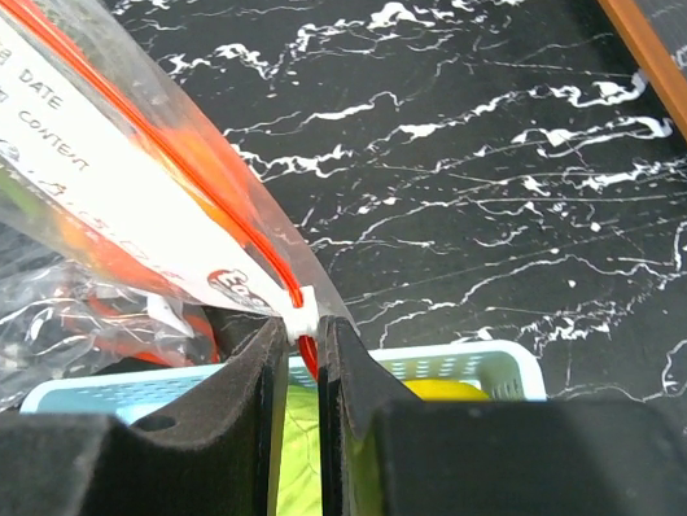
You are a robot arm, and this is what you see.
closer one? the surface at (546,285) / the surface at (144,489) The surface at (144,489).
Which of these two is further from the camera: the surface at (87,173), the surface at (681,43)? The surface at (681,43).
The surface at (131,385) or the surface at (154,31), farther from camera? The surface at (154,31).
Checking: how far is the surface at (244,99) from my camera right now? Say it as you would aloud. Forty-five centimetres.
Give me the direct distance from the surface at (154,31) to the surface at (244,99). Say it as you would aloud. Thirteen centimetres.
